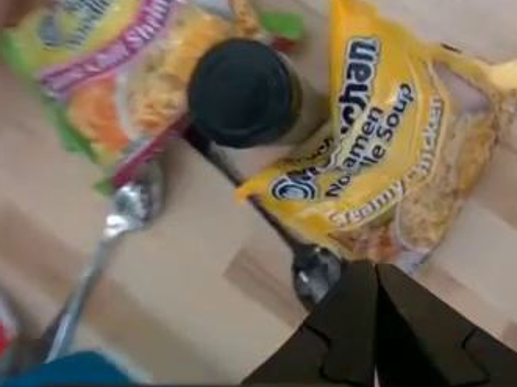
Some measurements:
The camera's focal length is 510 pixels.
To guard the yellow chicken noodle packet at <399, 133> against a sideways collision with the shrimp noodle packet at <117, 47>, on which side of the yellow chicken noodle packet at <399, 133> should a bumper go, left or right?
left
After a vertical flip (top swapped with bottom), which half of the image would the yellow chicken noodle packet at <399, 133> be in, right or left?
right
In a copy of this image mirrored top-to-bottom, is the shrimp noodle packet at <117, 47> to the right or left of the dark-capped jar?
left
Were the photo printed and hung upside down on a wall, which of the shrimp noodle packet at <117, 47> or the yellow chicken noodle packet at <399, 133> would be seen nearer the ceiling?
the yellow chicken noodle packet
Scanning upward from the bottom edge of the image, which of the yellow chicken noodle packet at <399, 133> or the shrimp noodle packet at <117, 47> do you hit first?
the yellow chicken noodle packet
